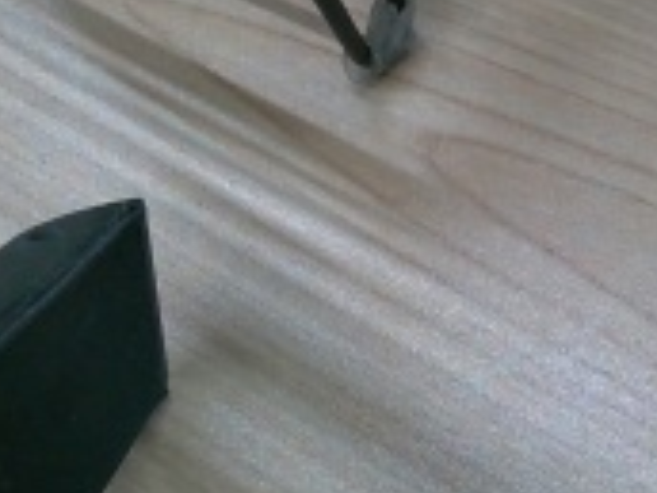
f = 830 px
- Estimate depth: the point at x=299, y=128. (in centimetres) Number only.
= 11.3
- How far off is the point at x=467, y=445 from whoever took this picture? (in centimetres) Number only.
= 9.3
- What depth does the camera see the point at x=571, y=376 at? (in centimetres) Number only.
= 9.4
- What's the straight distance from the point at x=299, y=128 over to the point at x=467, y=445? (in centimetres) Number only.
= 4.7
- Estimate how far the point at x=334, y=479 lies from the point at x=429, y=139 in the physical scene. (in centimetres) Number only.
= 4.4
